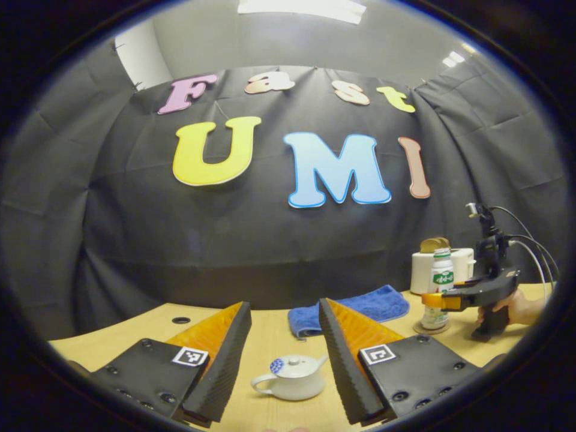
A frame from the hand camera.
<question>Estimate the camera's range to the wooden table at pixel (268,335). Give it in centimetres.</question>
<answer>39cm.</answer>
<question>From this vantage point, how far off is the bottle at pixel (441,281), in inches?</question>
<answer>11in.</answer>
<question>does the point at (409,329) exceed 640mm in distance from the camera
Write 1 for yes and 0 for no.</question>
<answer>0</answer>
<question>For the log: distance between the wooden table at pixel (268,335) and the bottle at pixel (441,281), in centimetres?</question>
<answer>42cm.</answer>
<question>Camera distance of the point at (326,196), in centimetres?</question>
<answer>61cm.</answer>
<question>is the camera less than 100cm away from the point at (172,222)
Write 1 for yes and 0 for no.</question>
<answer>1</answer>
